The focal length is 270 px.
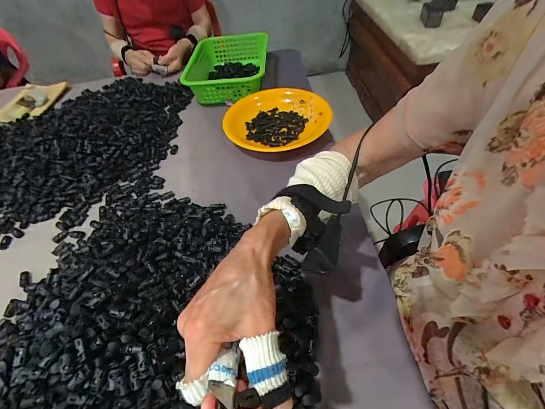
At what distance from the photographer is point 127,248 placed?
0.429 metres

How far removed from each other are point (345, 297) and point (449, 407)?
0.152m

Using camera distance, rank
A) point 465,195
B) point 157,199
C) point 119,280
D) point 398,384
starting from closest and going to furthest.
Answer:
point 465,195 < point 398,384 < point 119,280 < point 157,199

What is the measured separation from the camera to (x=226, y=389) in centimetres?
17.5

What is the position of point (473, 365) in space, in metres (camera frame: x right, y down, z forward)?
(0.198, 0.158, 0.267)

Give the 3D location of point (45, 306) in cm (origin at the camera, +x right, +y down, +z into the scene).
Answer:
(-31.6, 14.2, 37.8)

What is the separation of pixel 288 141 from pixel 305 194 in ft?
1.175

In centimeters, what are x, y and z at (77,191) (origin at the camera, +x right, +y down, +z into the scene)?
(-40.6, -2.8, 56.6)

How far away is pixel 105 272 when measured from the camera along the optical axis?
0.390 metres

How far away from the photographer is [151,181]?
576 millimetres

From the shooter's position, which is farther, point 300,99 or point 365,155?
point 300,99

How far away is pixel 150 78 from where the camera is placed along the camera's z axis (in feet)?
3.026

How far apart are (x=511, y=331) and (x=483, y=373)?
65 millimetres

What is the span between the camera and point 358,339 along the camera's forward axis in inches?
13.89

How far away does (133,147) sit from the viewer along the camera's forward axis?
24.07 inches

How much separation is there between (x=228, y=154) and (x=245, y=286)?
0.440 meters

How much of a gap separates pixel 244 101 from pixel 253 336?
0.615 meters

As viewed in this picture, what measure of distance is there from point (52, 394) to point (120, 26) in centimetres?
117.0

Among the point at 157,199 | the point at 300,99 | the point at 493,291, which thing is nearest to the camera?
the point at 493,291

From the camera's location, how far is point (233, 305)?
7.71 inches

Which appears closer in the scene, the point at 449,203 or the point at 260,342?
the point at 260,342

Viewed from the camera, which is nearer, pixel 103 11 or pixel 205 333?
pixel 205 333

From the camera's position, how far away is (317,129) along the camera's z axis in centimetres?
60.3
